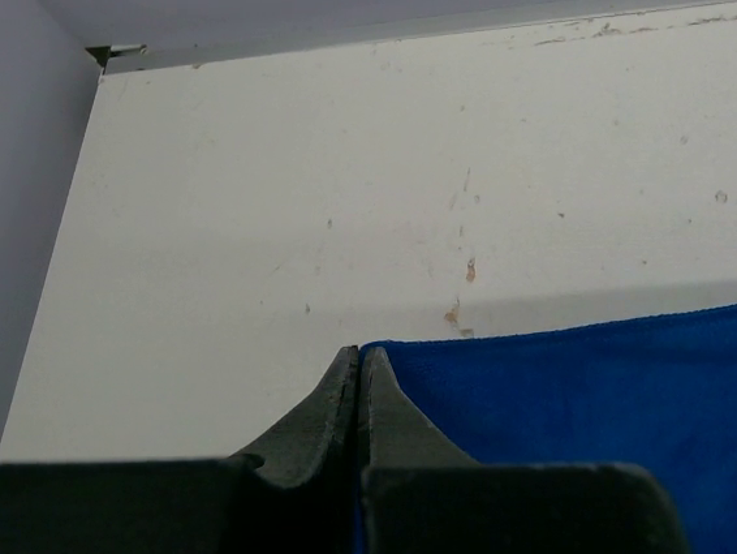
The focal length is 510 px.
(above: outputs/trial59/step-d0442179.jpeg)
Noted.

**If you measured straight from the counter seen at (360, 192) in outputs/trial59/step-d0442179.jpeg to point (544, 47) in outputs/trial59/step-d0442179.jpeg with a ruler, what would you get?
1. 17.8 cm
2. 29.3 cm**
1. 17.8 cm

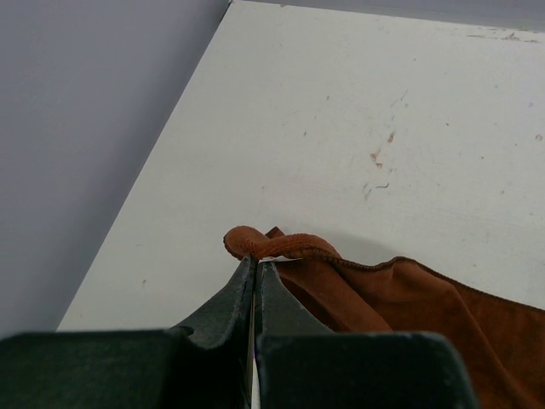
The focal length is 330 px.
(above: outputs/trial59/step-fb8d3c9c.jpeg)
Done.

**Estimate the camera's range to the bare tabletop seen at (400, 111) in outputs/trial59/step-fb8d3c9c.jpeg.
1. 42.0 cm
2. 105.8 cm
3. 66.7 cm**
1. 42.0 cm

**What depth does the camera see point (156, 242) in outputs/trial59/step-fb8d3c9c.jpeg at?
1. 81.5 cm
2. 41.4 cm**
2. 41.4 cm

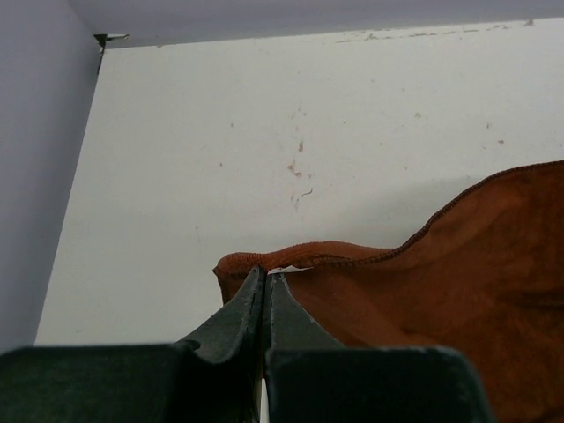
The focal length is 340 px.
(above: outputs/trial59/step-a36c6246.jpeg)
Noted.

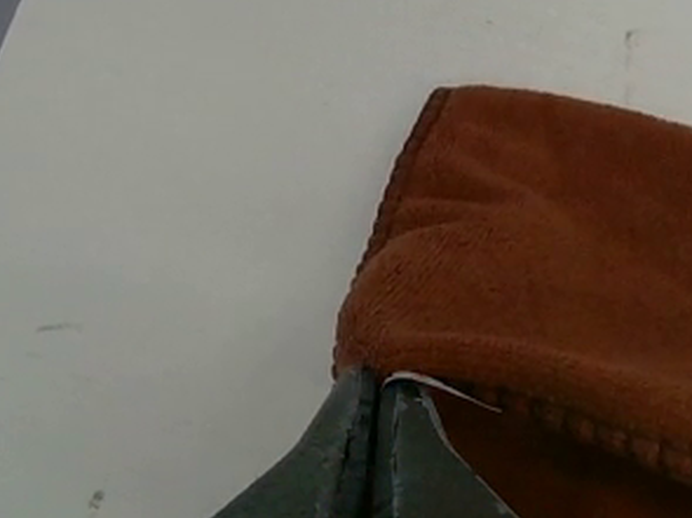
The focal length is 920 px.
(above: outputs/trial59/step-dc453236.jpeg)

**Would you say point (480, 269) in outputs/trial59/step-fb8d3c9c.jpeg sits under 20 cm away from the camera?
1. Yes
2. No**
2. No

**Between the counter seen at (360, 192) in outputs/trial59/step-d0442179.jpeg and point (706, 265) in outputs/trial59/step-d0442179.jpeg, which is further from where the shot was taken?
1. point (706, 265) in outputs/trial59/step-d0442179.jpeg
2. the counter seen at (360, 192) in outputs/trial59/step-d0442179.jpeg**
2. the counter seen at (360, 192) in outputs/trial59/step-d0442179.jpeg

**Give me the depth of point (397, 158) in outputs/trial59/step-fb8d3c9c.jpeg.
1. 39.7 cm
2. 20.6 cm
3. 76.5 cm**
1. 39.7 cm

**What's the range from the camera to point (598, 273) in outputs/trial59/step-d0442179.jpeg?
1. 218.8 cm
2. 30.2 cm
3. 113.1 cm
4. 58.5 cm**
2. 30.2 cm

